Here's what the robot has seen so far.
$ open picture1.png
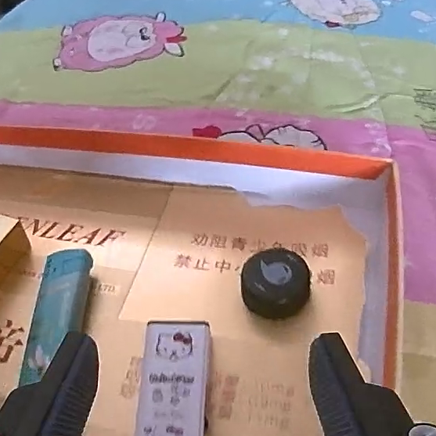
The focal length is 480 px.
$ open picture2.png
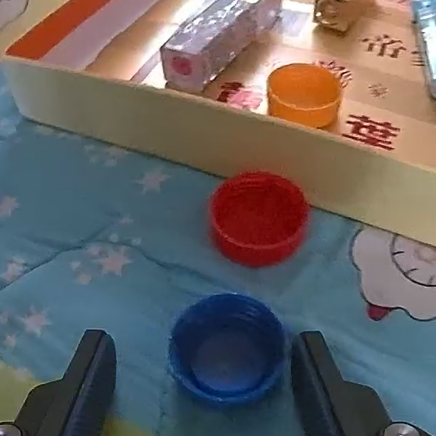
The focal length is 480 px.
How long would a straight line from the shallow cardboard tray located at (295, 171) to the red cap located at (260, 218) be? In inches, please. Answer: 0.7
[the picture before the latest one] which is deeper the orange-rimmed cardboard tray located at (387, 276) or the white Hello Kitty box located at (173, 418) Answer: orange-rimmed cardboard tray
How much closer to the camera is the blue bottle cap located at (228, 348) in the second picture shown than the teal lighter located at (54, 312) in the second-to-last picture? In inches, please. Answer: 2.6
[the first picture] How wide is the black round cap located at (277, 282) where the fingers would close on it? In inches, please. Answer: 1.1
